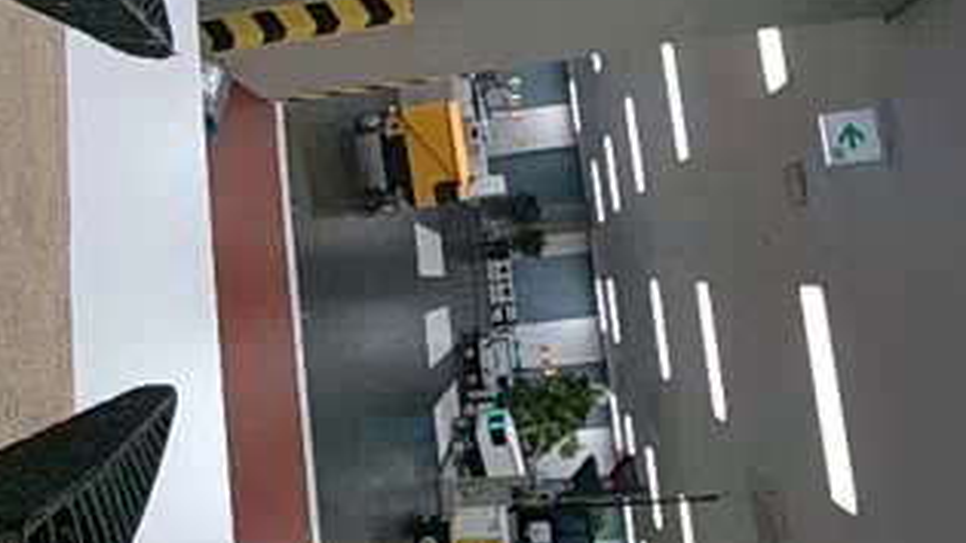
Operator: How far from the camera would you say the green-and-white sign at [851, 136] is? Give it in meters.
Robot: I'd estimate 2.843 meters.
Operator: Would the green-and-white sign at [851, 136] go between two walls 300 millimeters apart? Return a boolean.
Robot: True
